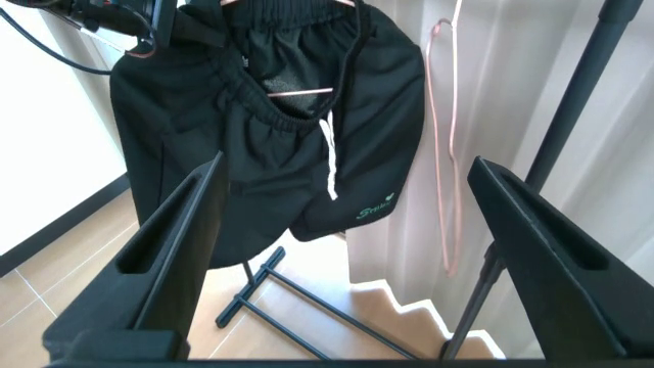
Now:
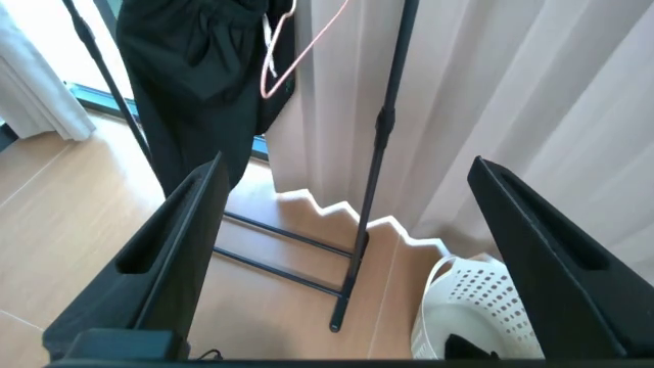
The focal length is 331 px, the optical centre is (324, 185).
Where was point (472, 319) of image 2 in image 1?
out of view
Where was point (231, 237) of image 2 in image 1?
[298, 316]
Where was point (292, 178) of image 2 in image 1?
[370, 266]
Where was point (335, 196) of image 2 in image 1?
[418, 294]
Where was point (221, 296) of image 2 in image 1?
out of view
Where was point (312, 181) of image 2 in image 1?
[392, 273]
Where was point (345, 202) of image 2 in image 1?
[429, 302]
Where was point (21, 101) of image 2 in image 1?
hidden
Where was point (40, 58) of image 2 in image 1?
hidden
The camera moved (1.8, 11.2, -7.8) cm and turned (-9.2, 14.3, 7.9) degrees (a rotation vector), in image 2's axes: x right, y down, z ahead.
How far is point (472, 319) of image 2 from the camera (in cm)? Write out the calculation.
Same point in image 1: out of view, so can't triangulate
Depth ≈ 111.2 cm
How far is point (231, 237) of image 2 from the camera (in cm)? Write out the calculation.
Same point in image 1: (298, 316)
Lens distortion: small
Without the rotation = (298, 316) rotated by (9.2, -14.3, -7.9) degrees = (230, 270)
Disparity in y = 270 - 237 = 33 px
Pixels from centre = 270 - 185 = 85 px
Depth = (focal length · move down - pixels from centre · move ahead) / disparity = (331 · 11.2 - 85 · (-7.8)) / 33 = (3707.2 - (-663)) / 33 = 4370.2 / 33 = 132.4 cm
